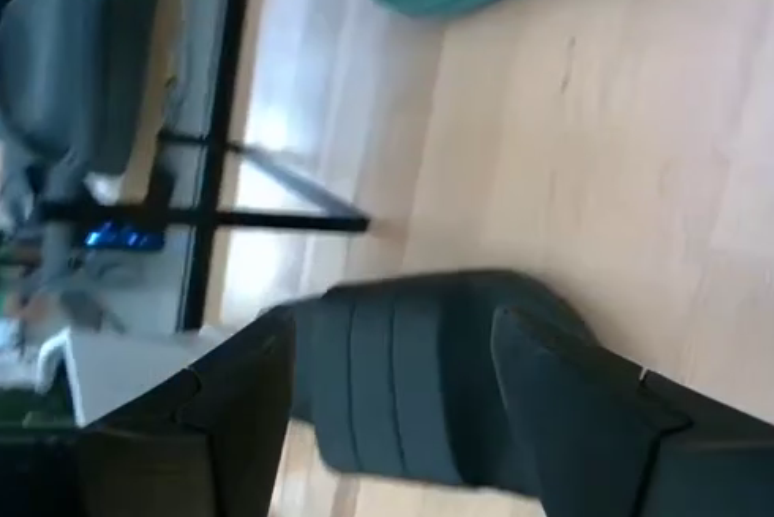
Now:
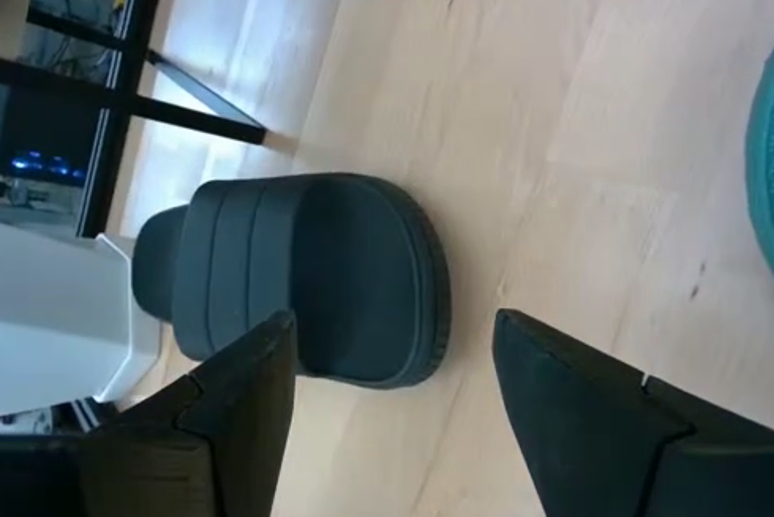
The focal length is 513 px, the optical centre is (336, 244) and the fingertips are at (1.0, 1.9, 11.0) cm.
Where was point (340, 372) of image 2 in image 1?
[505, 483]
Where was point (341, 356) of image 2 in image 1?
[500, 464]
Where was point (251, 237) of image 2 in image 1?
[392, 346]
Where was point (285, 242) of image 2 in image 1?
[431, 350]
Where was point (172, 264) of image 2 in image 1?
[307, 374]
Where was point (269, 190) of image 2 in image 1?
[403, 298]
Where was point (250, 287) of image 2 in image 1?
[397, 398]
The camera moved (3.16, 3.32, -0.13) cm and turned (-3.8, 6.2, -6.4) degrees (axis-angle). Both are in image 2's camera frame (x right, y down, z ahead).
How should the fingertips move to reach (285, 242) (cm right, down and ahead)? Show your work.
Same point in image 1: (431, 350)
Lens distortion: small
Without the rotation = (431, 350) rotated by (3.8, -6.2, 6.4) degrees = (364, 320)
Parallax in x = 364 - 285 = 79 px
Pixels from centre = 364 - 336 = 28 px
Depth = (focal length · move right - pixels from centre · move ahead) / parallax = (513 · 3.16 - 28 · (-0.13)) / 79 = (1621.08 - (-3.64)) / 79 = 1624.72 / 79 = 20.6 cm
Right of the camera = (x - centre x) · depth / focal length = (285 - 336) · 20.6 / 513 = -2.0 cm
Down from the camera = (y - centre y) · depth / focal length = (242 - 244) · 20.6 / 513 = -0.1 cm
Offset = (right, down, depth) - fingertips = (-2.0, -0.1, 20.6) - (1.0, 1.9, 11.0) = (-3.0, -2.0, 9.6) cm
Would closing now pinch that exact spot? no
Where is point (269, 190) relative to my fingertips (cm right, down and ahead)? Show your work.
Same point in image 1: (403, 298)
Lens distortion: small
Without the rotation = (403, 298) rotated by (3.8, -6.2, 6.4) degrees = (343, 267)
Parallax in y = 267 - 190 = 77 px
Pixels from centre = 267 - 244 = 23 px
Depth = (focal length · move down - pixels from centre · move ahead) / parallax = (513 · 3.32 - 23 · (-0.13)) / 77 = (1703.16 - (-2.99)) / 77 = 1706.15 / 77 = 22.2 cm
Right of the camera = (x - centre x) · depth / focal length = (269 - 336) · 22.2 / 513 = -2.9 cm
Down from the camera = (y - centre y) · depth / focal length = (190 - 244) · 22.2 / 513 = -2.3 cm
Offset = (right, down, depth) - fingertips = (-2.9, -2.3, 22.2) - (1.0, 1.9, 11.0) = (-3.9, -4.2, 11.2) cm
Would closing now pinch that exact spot? no
